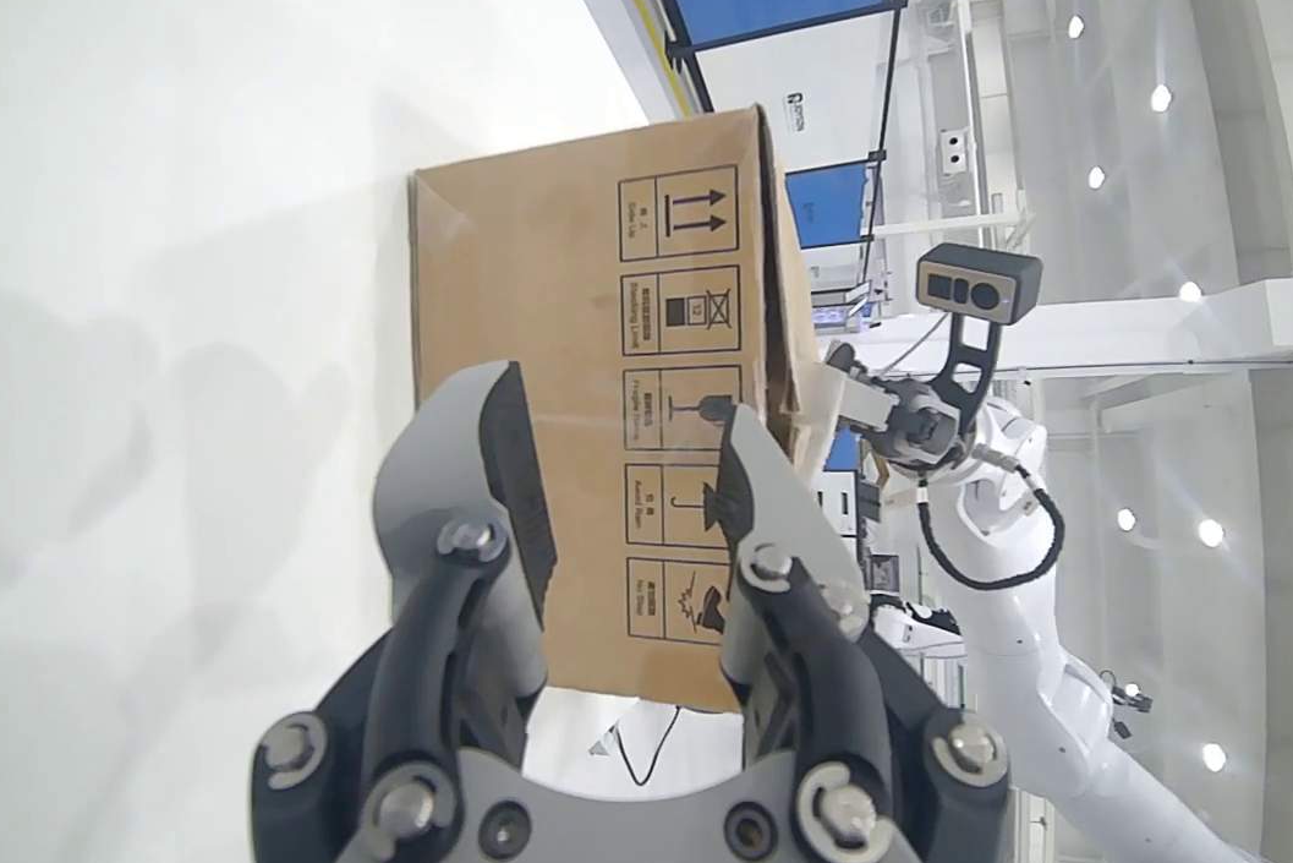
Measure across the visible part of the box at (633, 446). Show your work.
Physical size ≈ 23.2 cm
Edges: (575, 140), (682, 704)
Size in the image = √((682 - 575)² + (704 - 140)²) = 574 px
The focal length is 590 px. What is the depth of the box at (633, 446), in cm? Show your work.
Distance from the camera = focal length · physical size / size in the image = 590 · 23.2 / 574 = 23.8 cm
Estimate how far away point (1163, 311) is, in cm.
490.1
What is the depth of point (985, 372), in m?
0.383
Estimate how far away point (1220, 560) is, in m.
5.043
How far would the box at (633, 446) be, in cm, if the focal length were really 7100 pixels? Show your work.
Distance from the camera = focal length · physical size / size in the image = 7100 · 23.2 / 574 = 287.0 cm
